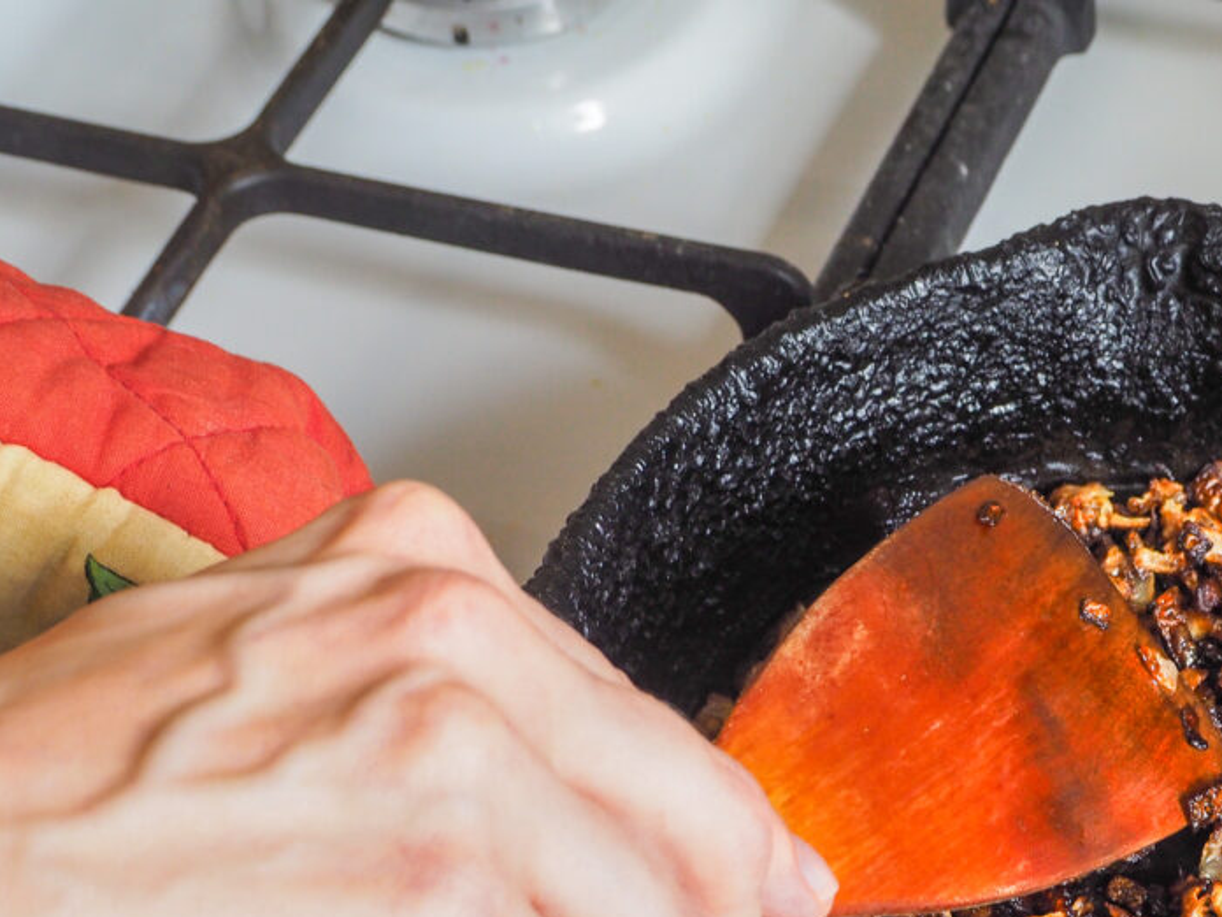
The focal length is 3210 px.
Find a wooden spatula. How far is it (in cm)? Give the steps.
Pixel: (970, 715)
Edge pixels: (722, 745), (1186, 689)
Size in pixels = sqrt((1186 - 722)^2 + (745 - 689)^2) = 467 px
Actual size: about 8.5 cm
Distance from the camera = focal length * actual size / size in pixels = 3210 * 8.5 / 467 = 58.4 cm
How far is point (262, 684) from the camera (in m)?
0.441
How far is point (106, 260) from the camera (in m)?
0.685
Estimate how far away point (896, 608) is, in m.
0.596
